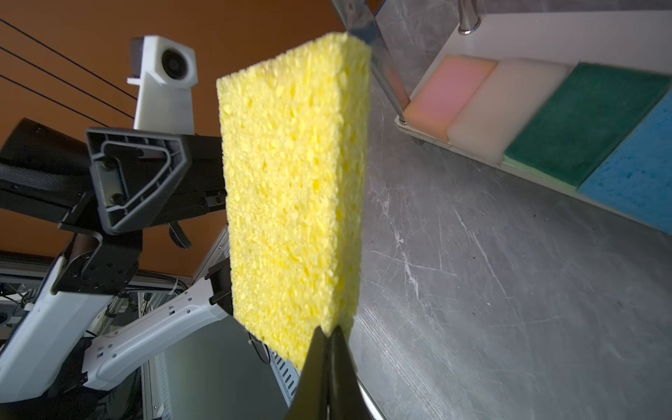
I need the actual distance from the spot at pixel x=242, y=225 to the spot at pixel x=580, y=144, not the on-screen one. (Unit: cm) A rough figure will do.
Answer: approximately 32 centimeters
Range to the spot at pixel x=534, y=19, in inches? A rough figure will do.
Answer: approximately 12 inches
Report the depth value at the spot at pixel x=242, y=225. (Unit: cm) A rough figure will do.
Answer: approximately 12 centimeters
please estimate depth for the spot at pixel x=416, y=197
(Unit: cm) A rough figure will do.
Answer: approximately 40 centimeters
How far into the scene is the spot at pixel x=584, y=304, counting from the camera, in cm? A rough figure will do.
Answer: approximately 25 centimeters
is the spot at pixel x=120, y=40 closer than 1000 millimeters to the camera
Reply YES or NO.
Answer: YES
